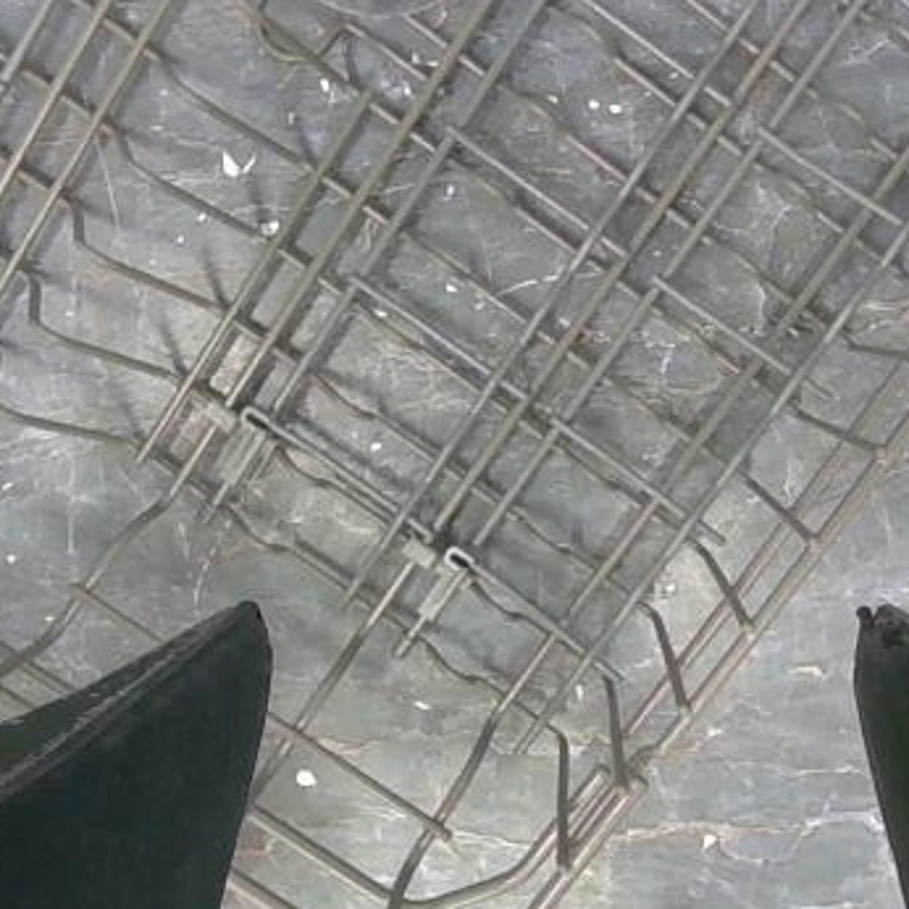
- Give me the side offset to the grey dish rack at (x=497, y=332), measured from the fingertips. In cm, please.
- Something like 2.2 cm left.
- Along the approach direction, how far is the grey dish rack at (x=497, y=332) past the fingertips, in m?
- Roughly 0.197 m ahead of the tips.
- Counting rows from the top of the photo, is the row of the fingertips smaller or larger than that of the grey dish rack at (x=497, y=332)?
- The row number is larger for the fingertips.
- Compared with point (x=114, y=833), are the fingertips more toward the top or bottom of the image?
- The fingertips are nearer the top of the image than point (x=114, y=833).
